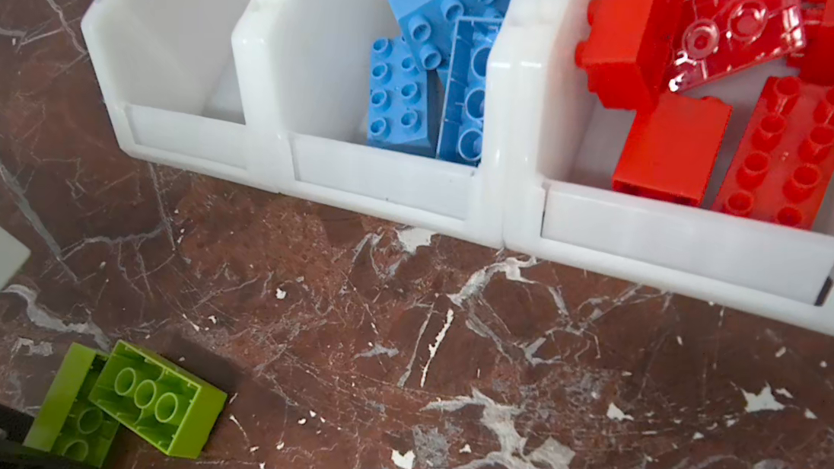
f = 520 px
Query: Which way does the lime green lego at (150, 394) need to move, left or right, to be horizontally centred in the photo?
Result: right
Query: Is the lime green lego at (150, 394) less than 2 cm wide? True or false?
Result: False
